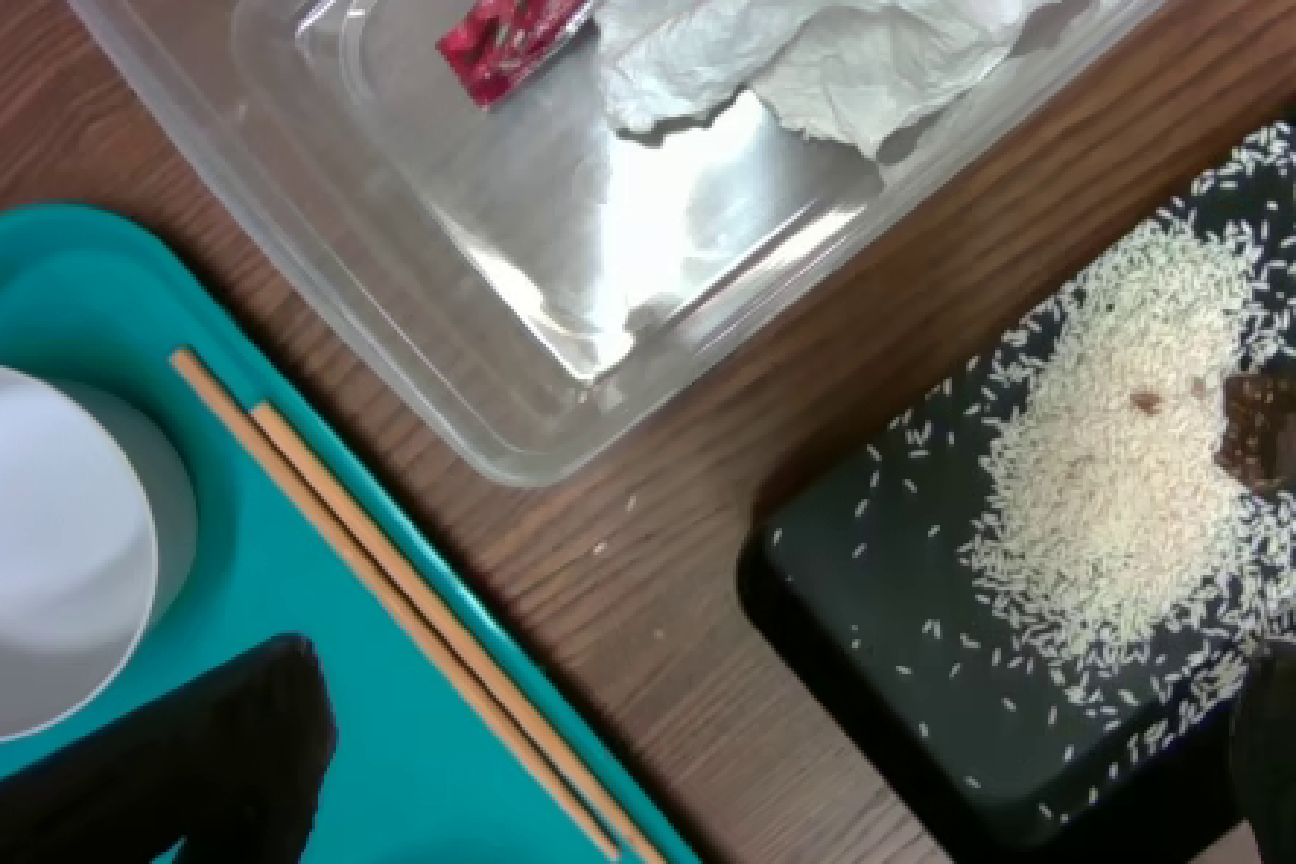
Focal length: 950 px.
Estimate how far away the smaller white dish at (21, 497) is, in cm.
30.4
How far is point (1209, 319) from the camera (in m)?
0.346
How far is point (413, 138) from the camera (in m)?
0.326
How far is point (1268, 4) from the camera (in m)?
0.340
